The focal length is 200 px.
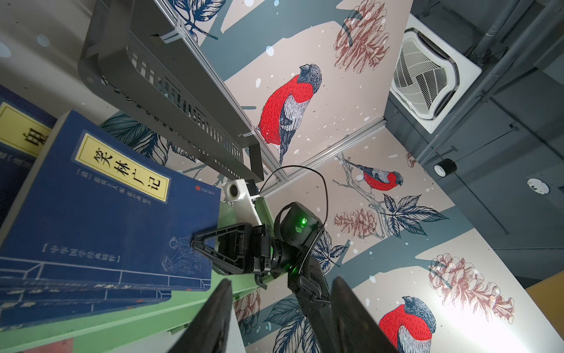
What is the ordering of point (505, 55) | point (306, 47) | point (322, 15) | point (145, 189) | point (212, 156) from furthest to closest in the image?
point (505, 55), point (306, 47), point (322, 15), point (212, 156), point (145, 189)

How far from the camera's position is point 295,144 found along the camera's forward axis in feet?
2.641

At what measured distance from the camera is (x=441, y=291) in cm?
66.9

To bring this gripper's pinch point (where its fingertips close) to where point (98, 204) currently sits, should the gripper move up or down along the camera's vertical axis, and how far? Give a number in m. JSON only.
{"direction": "up", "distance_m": 0.025}

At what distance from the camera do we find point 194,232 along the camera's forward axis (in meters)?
0.253

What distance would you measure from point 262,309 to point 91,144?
0.860 metres

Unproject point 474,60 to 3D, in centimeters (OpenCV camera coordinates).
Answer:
(163.0, -88.3, 166.4)

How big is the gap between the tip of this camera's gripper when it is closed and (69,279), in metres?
0.157

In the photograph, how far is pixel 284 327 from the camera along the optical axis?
0.780 metres

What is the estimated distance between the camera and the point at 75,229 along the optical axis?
149mm

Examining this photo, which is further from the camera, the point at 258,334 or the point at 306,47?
the point at 258,334

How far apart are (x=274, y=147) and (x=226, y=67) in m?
0.361

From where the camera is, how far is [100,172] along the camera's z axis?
17.7cm

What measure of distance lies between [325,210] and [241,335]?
59.9 cm

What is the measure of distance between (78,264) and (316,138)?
77.7 centimetres

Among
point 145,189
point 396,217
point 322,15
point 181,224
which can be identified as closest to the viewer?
point 145,189

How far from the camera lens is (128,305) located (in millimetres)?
180

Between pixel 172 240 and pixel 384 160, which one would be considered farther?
pixel 384 160

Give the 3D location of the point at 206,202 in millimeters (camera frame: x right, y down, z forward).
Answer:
(-108, 40, 287)

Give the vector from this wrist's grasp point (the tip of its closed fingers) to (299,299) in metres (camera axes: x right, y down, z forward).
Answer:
(0.031, 0.148, 0.236)

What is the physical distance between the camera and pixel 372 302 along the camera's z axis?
719 mm

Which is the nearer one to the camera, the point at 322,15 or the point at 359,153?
the point at 322,15

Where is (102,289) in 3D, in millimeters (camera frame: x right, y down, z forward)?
(-144, 88, 160)

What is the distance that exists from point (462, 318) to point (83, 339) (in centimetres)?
95.3

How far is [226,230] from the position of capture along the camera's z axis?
0.278 m

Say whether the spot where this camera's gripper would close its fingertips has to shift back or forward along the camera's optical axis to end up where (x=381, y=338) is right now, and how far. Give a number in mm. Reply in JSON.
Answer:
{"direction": "back", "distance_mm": 34}

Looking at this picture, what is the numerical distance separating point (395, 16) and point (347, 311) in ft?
2.248
